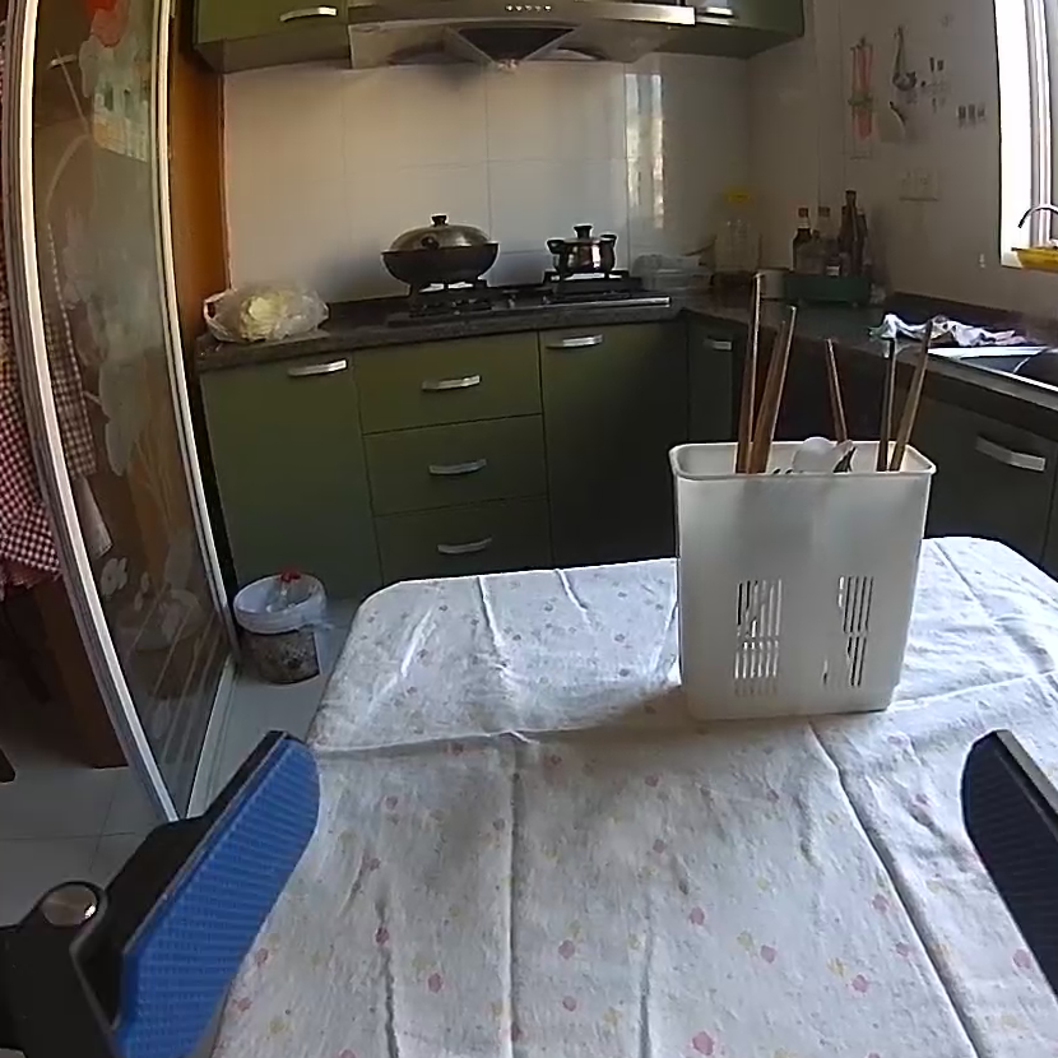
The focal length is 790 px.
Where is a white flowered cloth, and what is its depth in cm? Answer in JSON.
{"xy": [613, 1008], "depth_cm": 27.6}
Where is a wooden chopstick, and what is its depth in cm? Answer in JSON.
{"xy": [903, 440], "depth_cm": 45.2}
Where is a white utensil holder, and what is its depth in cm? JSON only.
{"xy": [797, 571], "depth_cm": 42.7}
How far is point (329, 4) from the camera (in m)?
1.618
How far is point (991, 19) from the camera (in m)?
1.429
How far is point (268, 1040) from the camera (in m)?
0.245
